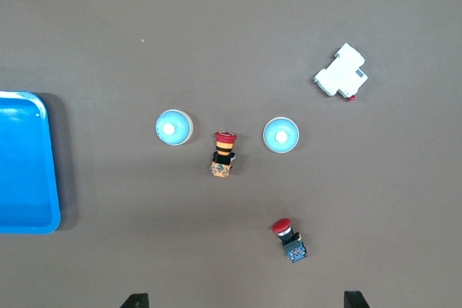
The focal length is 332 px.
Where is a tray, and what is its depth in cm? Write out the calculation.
Location: (23, 164)
Opposite edges: (27, 92), (27, 233)
Size in the image = 233 − 92 = 141 px
Real size ≈ 26.3 cm
Depth = focal length × real size ÷ size in the image = 332 × 26.3 ÷ 141 = 61.9 cm
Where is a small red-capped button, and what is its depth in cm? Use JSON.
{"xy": [222, 154], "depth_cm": 58.6}
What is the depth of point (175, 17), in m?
0.563
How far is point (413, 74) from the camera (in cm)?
57.0
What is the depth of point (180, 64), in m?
0.580
